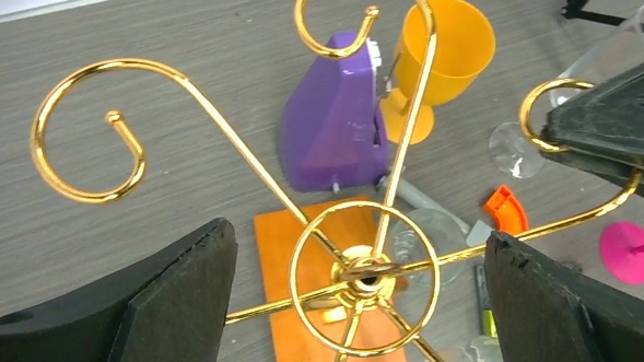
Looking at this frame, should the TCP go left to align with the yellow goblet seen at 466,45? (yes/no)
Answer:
no
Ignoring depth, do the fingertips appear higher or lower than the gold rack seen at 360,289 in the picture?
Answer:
higher
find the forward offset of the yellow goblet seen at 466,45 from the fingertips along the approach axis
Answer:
29.9 cm
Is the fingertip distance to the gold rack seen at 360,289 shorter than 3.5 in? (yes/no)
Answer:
yes
